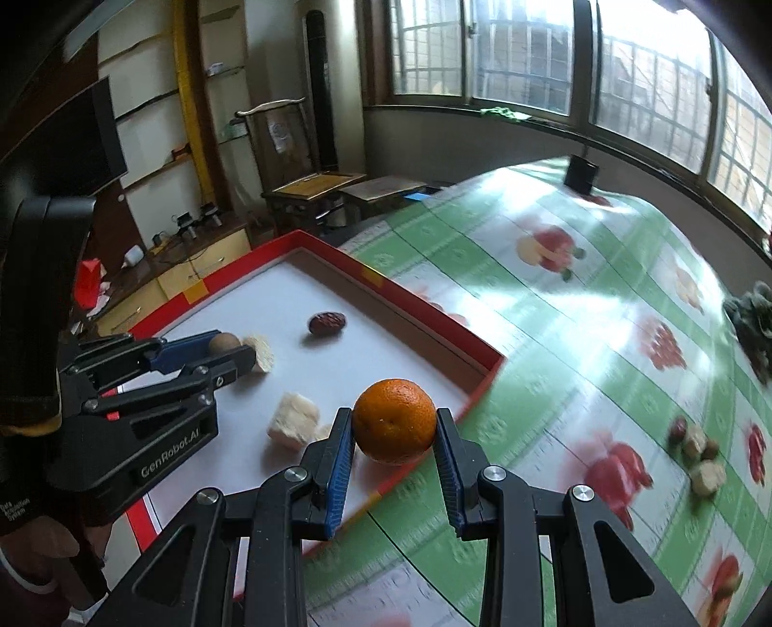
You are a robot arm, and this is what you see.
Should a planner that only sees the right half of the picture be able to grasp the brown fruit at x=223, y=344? no
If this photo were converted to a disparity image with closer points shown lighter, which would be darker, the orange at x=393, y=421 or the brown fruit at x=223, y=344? the brown fruit
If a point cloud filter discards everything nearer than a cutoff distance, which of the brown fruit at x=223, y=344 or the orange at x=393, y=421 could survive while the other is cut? the brown fruit
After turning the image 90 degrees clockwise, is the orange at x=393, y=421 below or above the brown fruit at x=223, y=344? below
